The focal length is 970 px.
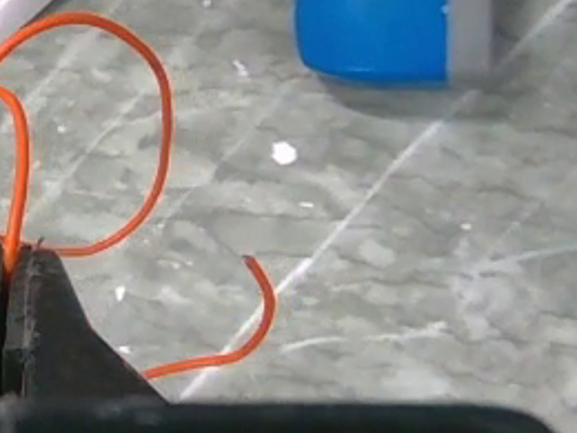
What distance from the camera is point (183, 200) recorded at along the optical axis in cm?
30.7

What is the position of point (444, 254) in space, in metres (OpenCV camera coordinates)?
(0.041, 0.010, 0.289)

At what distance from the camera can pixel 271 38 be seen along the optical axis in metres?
0.303

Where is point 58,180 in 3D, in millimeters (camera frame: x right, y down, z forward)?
(-77, -12, 317)

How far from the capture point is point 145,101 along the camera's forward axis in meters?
0.311

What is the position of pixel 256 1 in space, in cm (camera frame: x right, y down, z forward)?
(-1.1, -6.7, 30.5)

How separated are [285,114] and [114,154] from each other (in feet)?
0.188

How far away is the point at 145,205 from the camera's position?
30.8 centimetres

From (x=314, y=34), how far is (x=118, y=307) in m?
0.106

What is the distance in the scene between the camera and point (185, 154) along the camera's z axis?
30.7 cm

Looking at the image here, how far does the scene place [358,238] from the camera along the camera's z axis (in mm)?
295

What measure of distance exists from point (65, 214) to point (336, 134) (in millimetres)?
92

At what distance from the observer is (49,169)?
0.318 metres

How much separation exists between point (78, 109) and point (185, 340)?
0.084 m

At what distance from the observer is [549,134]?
0.285 meters

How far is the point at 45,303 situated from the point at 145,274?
0.200 metres

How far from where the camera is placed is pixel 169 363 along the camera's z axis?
30.5cm
